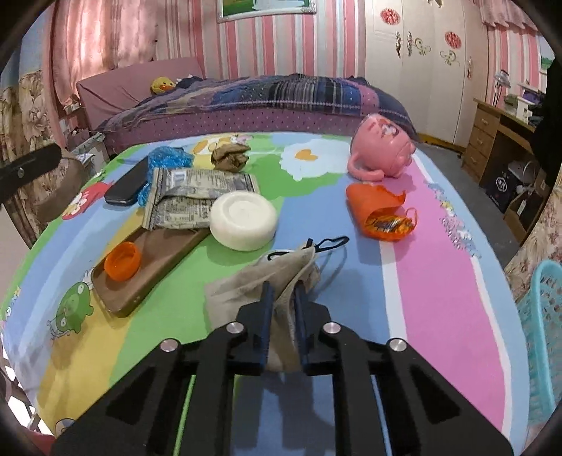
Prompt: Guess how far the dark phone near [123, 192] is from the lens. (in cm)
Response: 25.1 cm

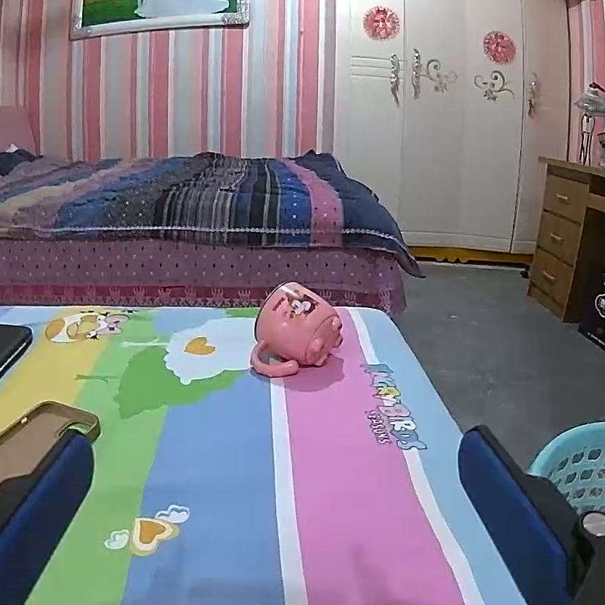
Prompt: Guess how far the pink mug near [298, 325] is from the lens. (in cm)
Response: 44.9 cm

